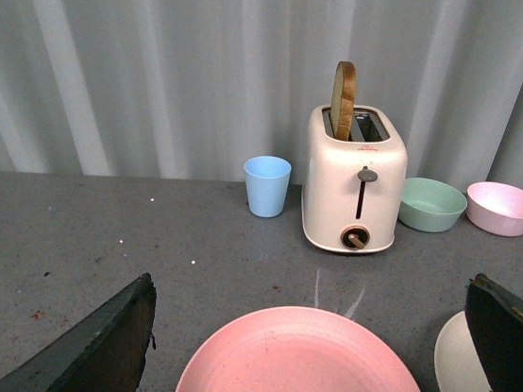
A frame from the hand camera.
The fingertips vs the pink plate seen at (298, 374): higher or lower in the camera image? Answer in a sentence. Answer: In the camera image, the fingertips appear higher than the pink plate seen at (298, 374).
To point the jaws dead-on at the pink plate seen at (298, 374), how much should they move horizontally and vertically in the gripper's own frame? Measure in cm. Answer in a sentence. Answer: The sideways and vertical offset from the gripper's axis to the pink plate seen at (298, 374) is 1.6 cm to the right and 27.6 cm down.
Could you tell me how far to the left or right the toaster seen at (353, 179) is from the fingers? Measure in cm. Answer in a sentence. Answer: The arm's lateral step to align the jaws with the toaster seen at (353, 179) is 9.2 cm to the right.
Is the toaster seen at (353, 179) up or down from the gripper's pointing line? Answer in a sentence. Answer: In the tool frame, pointing straight at the toaster seen at (353, 179) requires the gripper to move down.
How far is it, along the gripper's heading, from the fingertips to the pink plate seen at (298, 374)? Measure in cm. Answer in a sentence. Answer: The pink plate seen at (298, 374) lies ahead of the gripper tips, along the gripper axis, by 17.6 cm.
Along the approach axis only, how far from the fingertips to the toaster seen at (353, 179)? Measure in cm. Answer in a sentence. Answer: Projected onto the approach axis, the distance from the fingertips to the toaster seen at (353, 179) comes to 36.0 cm.
